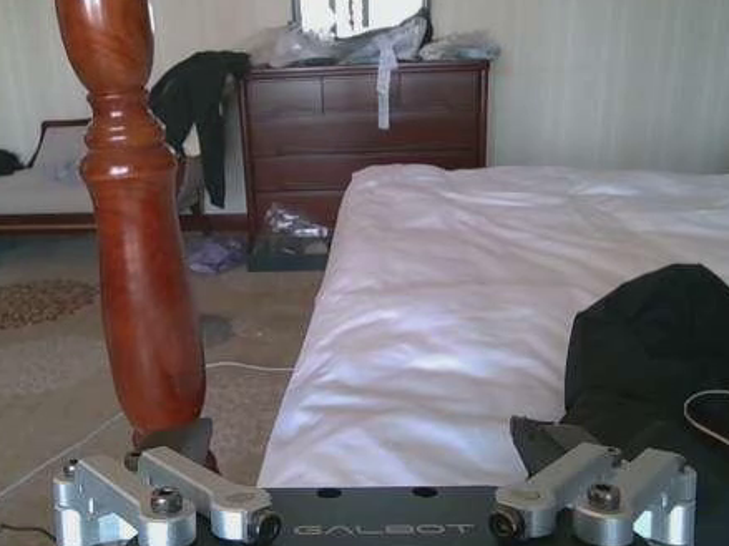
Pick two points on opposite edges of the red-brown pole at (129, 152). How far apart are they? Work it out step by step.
Actual span ~ 7.2 cm
Edge pixels: (86, 159), (166, 147)
Span in pixels = sqrt((166 - 86)**2 + (159 - 147)**2) = 81 px
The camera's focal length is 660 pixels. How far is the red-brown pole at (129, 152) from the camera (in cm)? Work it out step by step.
Distance = focal length * actual span / span in pixels = 660 * 7.2 / 81 = 58.7 cm
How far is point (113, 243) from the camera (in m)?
0.613
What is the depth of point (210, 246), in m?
3.060
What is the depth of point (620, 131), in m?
3.492
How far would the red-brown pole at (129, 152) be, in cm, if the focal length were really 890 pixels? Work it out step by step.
Distance = focal length * actual span / span in pixels = 890 * 7.2 / 81 = 79.1 cm
